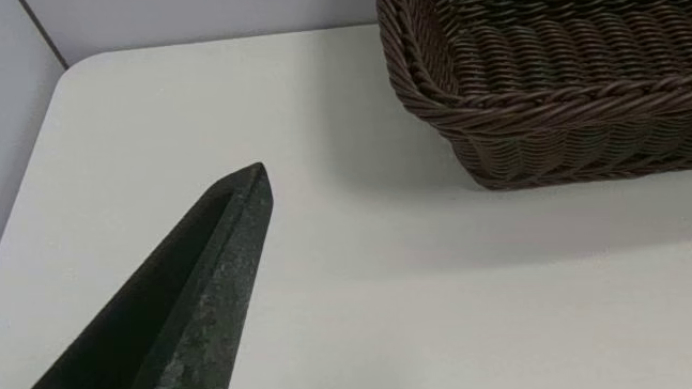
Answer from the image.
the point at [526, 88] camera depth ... 16.2 inches
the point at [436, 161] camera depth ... 15.8 inches
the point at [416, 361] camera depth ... 12.9 inches
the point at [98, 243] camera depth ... 16.1 inches
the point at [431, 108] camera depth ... 11.5 inches
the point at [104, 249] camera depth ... 16.0 inches
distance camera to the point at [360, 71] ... 18.2 inches
